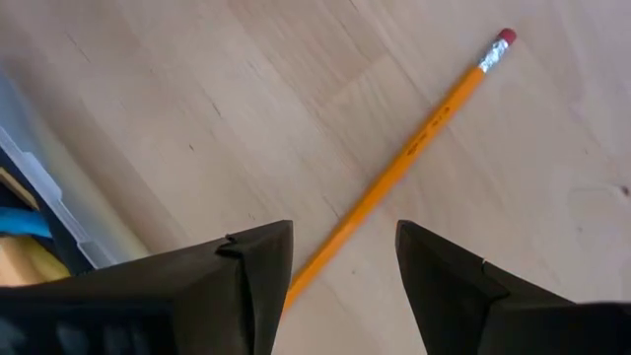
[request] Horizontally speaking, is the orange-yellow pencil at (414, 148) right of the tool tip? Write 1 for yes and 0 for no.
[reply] 1
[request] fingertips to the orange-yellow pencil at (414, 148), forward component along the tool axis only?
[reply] 0.049 m
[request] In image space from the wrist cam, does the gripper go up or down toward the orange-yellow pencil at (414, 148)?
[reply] up
